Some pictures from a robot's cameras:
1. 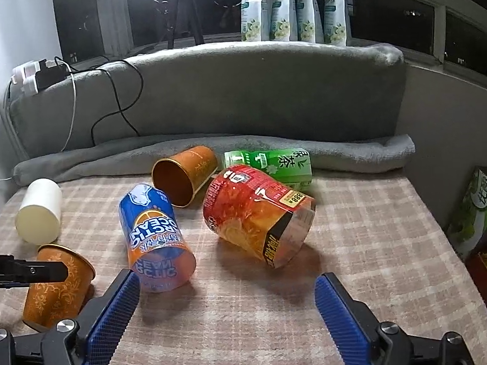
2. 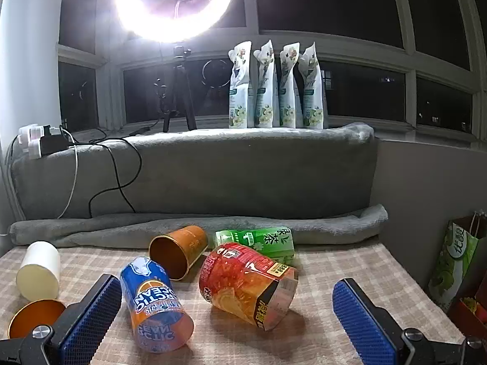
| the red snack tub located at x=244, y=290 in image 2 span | 11 centimeters |
